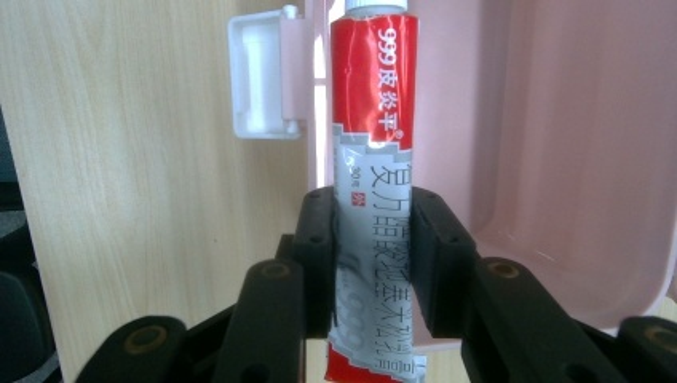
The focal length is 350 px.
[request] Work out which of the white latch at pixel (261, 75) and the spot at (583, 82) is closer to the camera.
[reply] white latch at pixel (261, 75)
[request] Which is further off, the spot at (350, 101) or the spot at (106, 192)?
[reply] spot at (106, 192)
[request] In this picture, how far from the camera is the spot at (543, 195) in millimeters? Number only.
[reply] 219
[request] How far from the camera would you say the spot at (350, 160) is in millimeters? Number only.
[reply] 79
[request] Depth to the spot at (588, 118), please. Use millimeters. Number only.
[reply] 186
